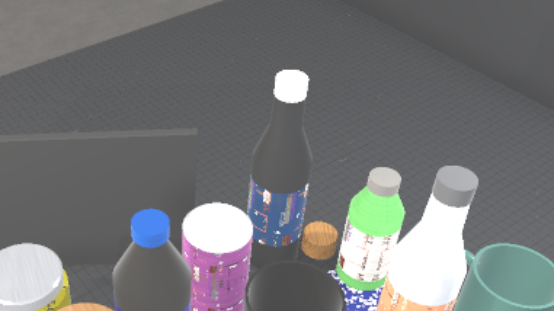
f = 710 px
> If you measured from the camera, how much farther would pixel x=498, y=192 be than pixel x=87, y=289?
19.0 cm
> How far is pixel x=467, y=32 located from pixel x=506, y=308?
58.4 cm
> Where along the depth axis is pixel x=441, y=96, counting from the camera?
108.4 cm
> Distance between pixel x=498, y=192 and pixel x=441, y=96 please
20.8 cm
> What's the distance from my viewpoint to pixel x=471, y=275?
67.9 cm
